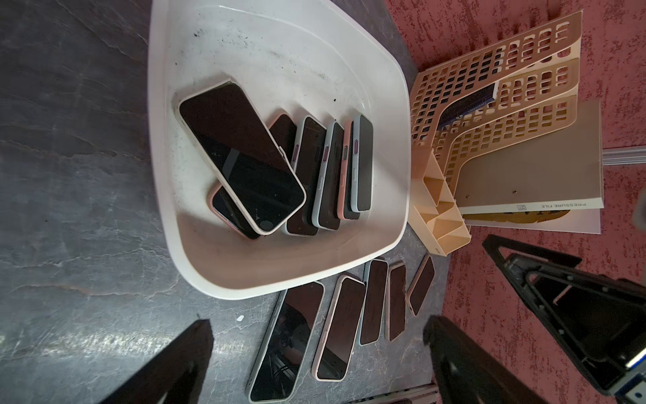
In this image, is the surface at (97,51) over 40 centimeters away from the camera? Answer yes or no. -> no
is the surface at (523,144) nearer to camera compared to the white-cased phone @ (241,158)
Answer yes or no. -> no
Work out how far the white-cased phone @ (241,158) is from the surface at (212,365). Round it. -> 21 centimeters
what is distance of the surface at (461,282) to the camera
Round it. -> 77 centimeters
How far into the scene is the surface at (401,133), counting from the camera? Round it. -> 39 centimeters
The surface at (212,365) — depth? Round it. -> 25 centimeters
